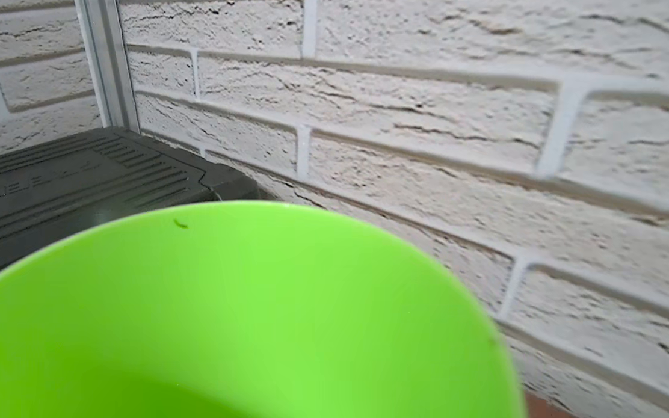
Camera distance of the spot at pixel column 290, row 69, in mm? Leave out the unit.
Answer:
350
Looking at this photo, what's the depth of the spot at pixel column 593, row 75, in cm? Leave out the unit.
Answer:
23.7
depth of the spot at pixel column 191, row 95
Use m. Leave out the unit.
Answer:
0.439
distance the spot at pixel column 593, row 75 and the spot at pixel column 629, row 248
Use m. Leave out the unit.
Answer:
0.086
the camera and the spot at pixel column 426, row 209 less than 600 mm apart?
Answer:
yes
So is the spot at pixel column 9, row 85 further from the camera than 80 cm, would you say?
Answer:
no
